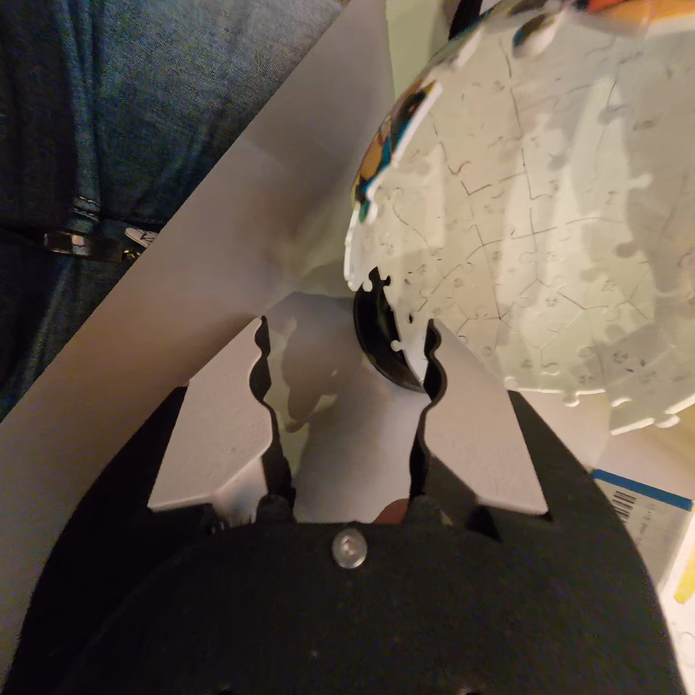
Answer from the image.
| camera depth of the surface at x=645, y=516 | 6 in |
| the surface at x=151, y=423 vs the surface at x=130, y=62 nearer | the surface at x=151, y=423 |
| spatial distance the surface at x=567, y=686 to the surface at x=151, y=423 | 4 in |
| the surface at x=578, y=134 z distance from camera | 4 in |
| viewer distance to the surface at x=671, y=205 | 4 in |
